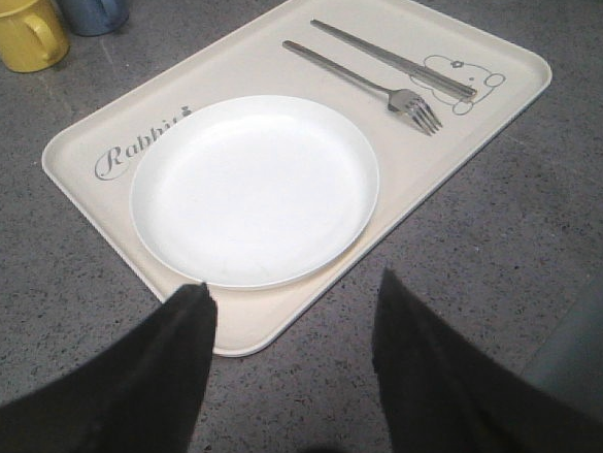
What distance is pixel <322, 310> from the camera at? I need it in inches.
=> I'd estimate 13.0in.
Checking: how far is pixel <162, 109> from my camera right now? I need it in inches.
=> Depth: 17.8in.
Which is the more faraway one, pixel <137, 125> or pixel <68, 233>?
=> It's pixel <137, 125>.
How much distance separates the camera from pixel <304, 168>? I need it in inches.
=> Looks like 15.6in.
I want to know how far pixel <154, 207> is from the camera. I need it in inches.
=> It's roughly 14.8in from the lens.
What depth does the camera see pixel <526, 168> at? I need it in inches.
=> Close to 15.4in.
